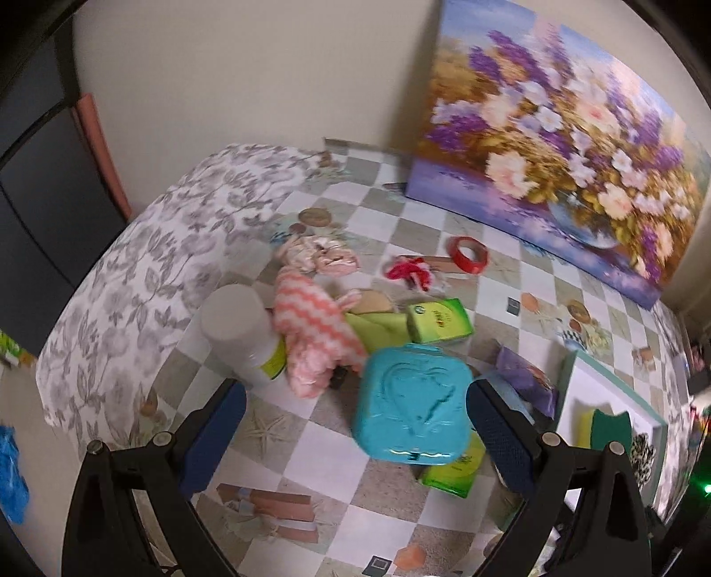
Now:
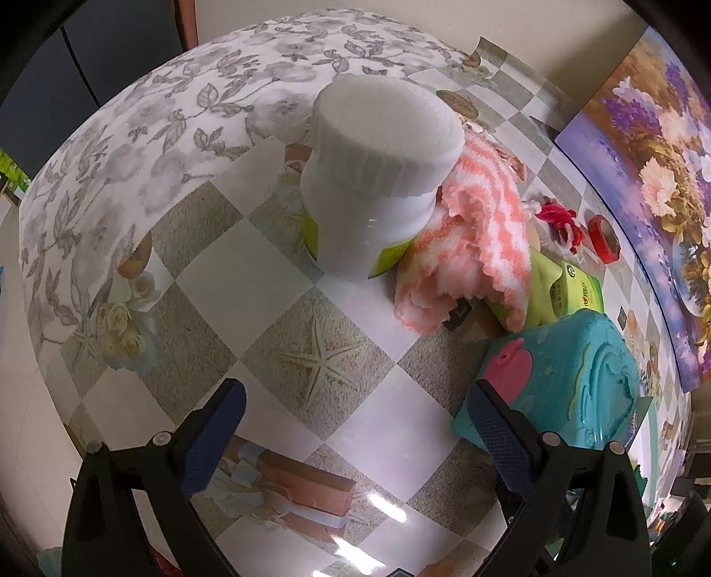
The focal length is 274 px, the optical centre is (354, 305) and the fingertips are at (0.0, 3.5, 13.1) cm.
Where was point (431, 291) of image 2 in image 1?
[309, 373]
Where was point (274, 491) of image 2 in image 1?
[265, 513]
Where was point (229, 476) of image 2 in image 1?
[237, 511]
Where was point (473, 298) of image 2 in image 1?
[336, 367]
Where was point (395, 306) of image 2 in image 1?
[291, 389]
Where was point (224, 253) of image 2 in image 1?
[198, 388]
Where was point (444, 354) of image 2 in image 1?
[337, 405]
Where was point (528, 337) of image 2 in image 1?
[381, 374]
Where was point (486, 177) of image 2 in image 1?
[291, 309]
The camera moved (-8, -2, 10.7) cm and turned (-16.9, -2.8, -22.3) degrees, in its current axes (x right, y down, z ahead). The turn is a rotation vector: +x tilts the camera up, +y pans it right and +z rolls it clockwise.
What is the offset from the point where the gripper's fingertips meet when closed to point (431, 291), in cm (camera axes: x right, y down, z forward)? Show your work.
Same point in image 1: (309, 373)
Lens distortion: small
With the camera's turn undone = (309, 373) rotated by (16.9, 2.8, 22.3) degrees = (317, 274)
Shift in x = 317 - 431 = -114 px
Pixels from centre = 317 - 354 = -37 px
Depth = (focal length * move right - pixels from centre * move ahead) / shift = (274 * (-8) - (-37) * 10.7) / (-114) = (-2192 - (-395.9)) / (-114) = -1796.1 / (-114) = 15.8 cm
Right of the camera = (x - centre x) * depth / focal length = (431 - 354) * 15.8 / 274 = 4.4 cm
Down from the camera = (y - centre y) * depth / focal length = (291 - 305) * 15.8 / 274 = -0.8 cm
From the fingertips = (right, down, depth) - fingertips = (4.4, -0.8, 15.8) - (0.0, 3.5, 13.1) = (4.4, -4.3, 2.7) cm
Would closing now pinch that exact spot? no
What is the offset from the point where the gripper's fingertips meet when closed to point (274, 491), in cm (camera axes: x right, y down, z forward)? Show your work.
Same point in image 1: (265, 513)
Lens distortion: too large to triangulate
Depth by eye ≈ 12.6 cm
Right of the camera ≈ -4.6 cm
Down from the camera ≈ 10.7 cm
From the fingertips = (right, down, depth) - fingertips = (-4.6, 10.7, 12.6) - (0.0, 3.5, 13.1) = (-4.6, 7.2, -0.5) cm
Would closing now pinch that exact spot? no
